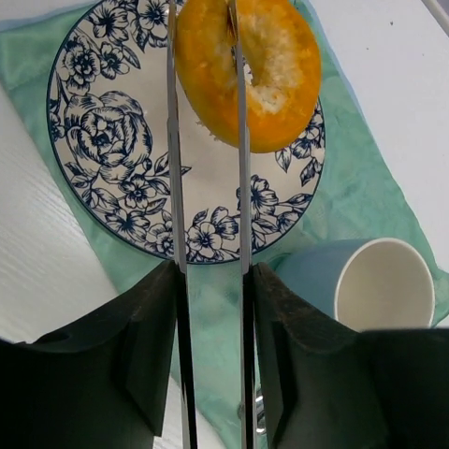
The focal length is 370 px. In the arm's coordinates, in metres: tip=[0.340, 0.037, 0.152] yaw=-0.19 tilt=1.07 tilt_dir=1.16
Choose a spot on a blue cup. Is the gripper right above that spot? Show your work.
Blue cup: pixel (368, 282)
Where the gripper would land: (154, 274)
Offset right in the image ≈ 0.152 m
Offset up in the image ≈ -0.006 m
Image right, in the arm's axes = (cos(yaw), sin(yaw)) = (cos(-0.19), sin(-0.19)) = (0.982, -0.189)
Image up, in the arm's axes = (-sin(yaw), cos(yaw)) = (0.189, 0.982)
Move = offset right * image right + offset up * image up = 0.152 * (0.982, -0.189) + (-0.006) * (0.189, 0.982) = (0.148, -0.035) m
New position = tip + move = (0.340, 0.037) + (0.148, -0.035) = (0.488, 0.002) m
Length of the move = sqrt(0.148^2 + (-0.035)^2) = 0.152 m
Lined up (within 0.02 m)? 0.152 >= 0.02, so no
